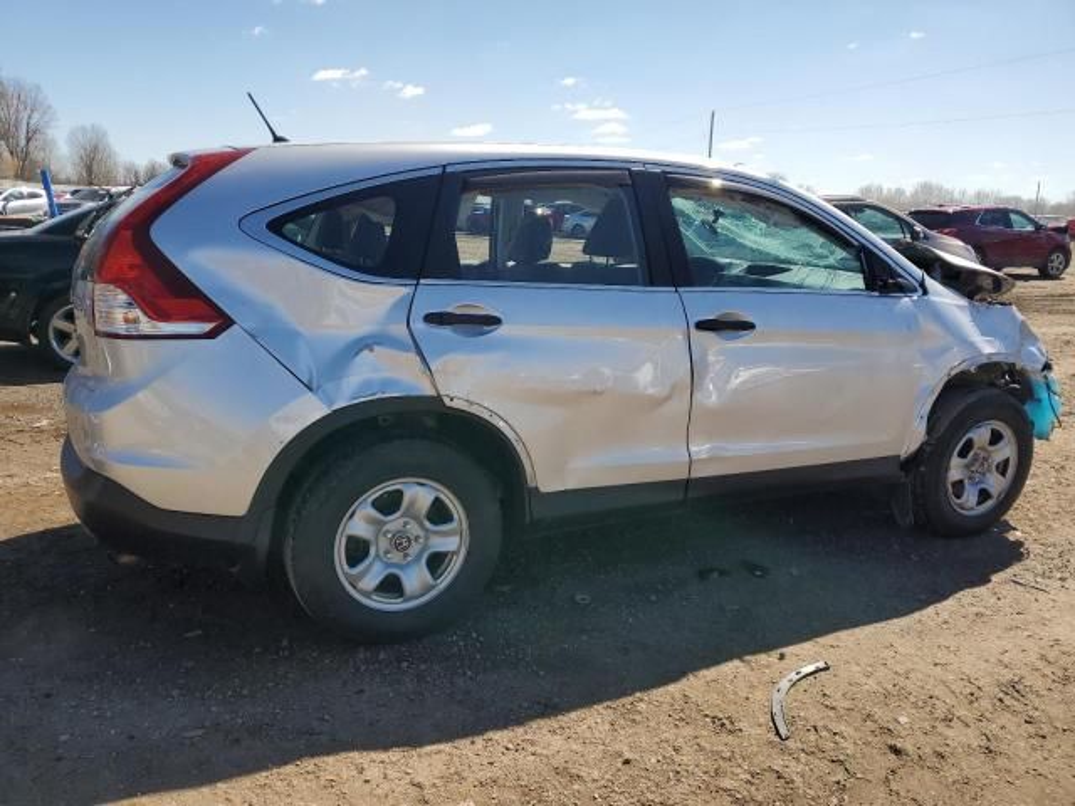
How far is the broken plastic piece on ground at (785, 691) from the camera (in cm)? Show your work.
Opposite edges: (825, 660), (779, 739)
True size ≈ 31.3 cm
Size in pixels = sqrt((825 - 779)^2 + (739 - 660)^2) = 91 px
Focal length ≈ 860 px
Distance from the camera = focal length * true size / size in pixels = 860 * 31.3 / 91 = 295.8 cm
